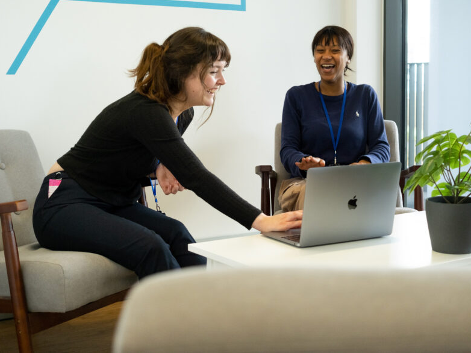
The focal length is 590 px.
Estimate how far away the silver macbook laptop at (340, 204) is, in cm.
167.5
